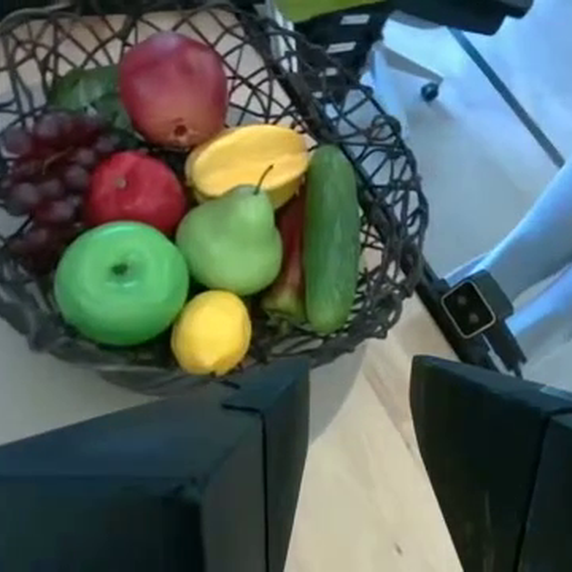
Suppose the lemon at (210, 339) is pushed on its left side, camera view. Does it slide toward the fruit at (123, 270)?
no
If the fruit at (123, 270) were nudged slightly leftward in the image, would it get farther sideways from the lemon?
yes
